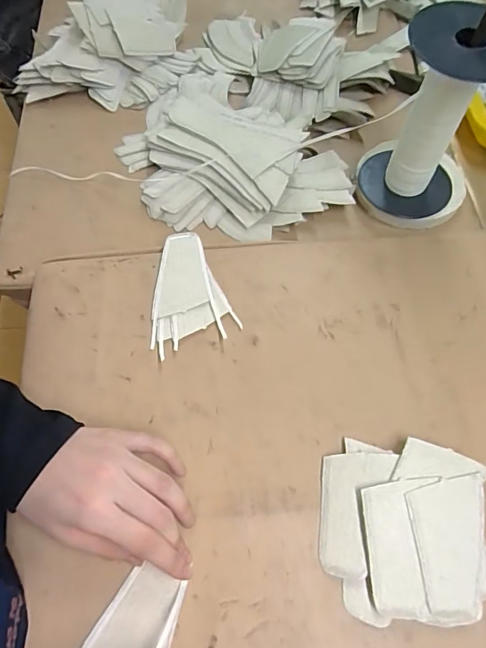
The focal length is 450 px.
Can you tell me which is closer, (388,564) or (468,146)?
(388,564)

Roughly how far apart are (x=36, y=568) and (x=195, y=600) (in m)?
0.12

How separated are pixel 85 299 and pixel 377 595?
12.97 inches

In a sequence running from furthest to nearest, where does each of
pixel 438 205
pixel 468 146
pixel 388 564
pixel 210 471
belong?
pixel 468 146 → pixel 438 205 → pixel 210 471 → pixel 388 564

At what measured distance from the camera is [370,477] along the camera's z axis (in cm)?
34.5

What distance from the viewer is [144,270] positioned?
1.407 ft

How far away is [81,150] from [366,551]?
50.9 cm

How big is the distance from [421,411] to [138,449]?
23.1cm

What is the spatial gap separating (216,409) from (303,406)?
2.86 inches

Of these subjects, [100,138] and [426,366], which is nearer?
[426,366]

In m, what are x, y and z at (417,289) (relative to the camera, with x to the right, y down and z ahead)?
(0.161, -0.032, 0.428)

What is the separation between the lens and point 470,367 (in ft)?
1.31

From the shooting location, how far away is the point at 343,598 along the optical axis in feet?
1.07

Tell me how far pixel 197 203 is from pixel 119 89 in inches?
8.13

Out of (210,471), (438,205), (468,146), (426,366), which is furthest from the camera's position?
(468,146)

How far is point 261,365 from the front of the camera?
39.9 cm

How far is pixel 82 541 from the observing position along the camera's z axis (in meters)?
0.31

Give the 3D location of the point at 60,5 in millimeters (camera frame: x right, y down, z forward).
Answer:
(-283, -494, 672)

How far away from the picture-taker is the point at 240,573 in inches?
13.04

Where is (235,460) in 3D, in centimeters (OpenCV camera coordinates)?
(-0.7, 10.8, 36.6)

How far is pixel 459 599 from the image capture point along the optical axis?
317 millimetres

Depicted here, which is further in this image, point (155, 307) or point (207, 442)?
point (155, 307)

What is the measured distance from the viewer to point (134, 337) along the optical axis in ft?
1.32
